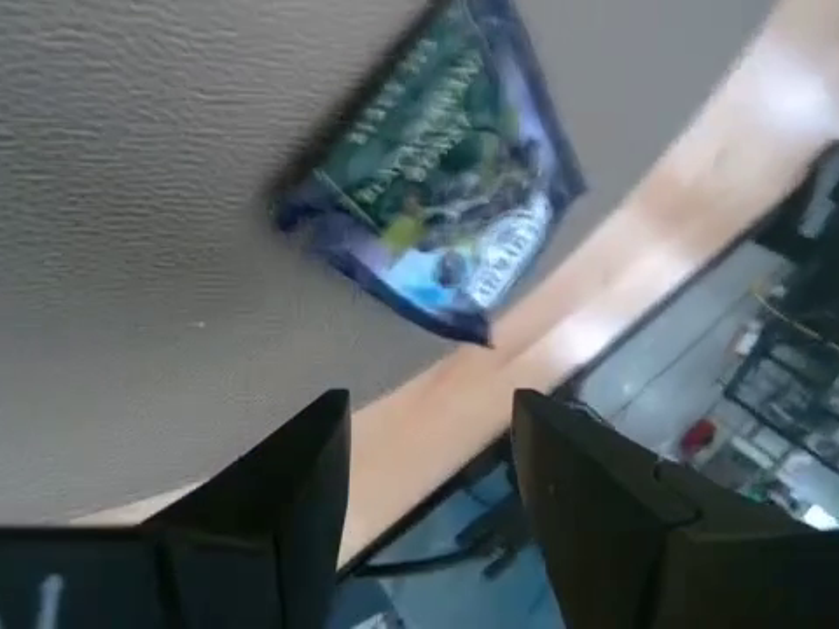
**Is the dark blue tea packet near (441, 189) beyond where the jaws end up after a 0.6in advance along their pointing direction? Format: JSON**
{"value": true}

